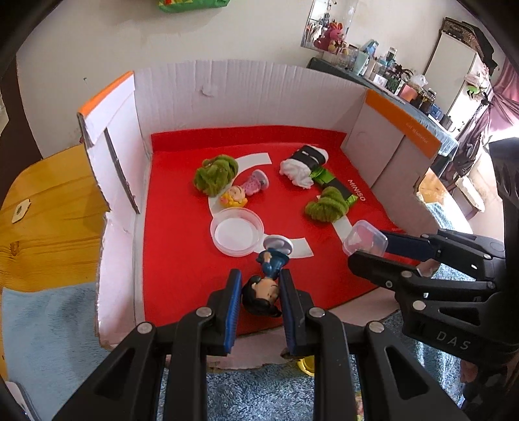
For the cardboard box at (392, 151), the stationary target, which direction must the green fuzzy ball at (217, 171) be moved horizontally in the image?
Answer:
Right.
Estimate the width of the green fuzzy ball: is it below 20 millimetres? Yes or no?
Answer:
No.
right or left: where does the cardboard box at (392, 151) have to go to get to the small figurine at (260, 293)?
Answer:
Left.
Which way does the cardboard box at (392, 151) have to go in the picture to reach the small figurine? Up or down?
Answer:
Down.
